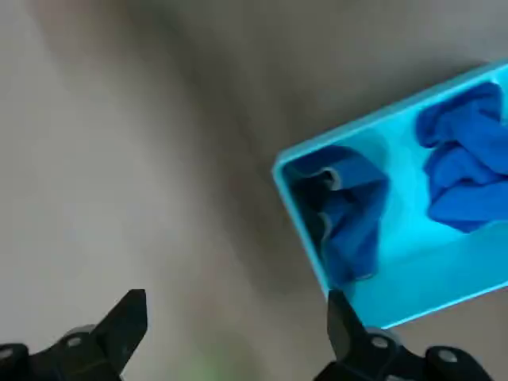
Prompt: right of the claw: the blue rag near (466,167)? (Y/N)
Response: Y

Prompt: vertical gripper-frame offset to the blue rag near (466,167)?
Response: 56 mm up

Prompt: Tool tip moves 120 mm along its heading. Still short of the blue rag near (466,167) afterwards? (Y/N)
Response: Y

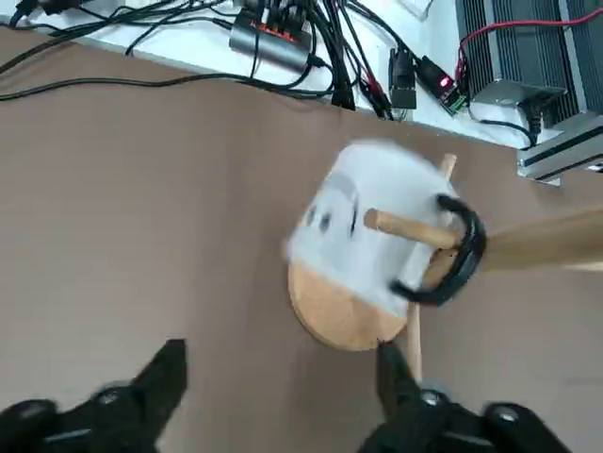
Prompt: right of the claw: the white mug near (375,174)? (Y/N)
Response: Y

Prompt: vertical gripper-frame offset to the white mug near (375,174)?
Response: 76 mm up

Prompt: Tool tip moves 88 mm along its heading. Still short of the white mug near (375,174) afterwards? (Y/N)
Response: N

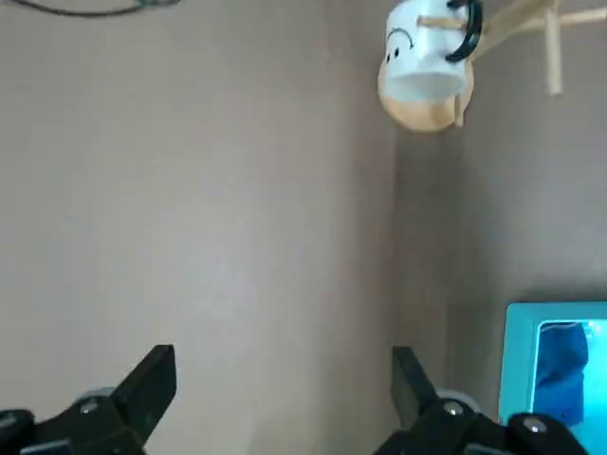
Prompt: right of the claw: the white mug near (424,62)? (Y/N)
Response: Y

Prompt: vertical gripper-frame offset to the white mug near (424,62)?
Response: 198 mm up

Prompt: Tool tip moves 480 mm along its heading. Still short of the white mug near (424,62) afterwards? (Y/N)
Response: N

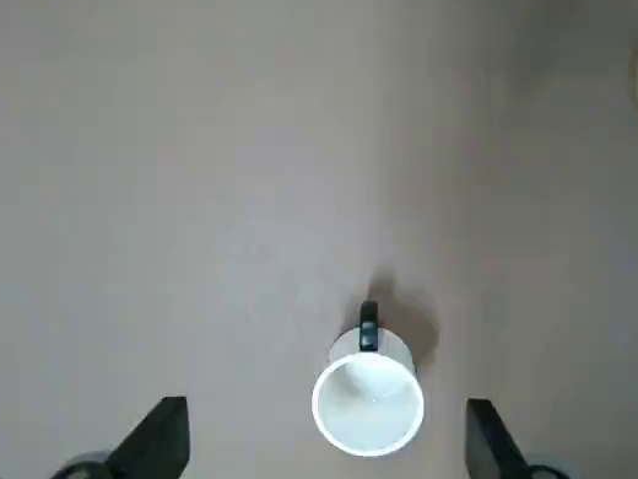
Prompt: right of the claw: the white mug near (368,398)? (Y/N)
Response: Y

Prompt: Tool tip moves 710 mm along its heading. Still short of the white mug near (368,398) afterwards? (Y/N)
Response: N

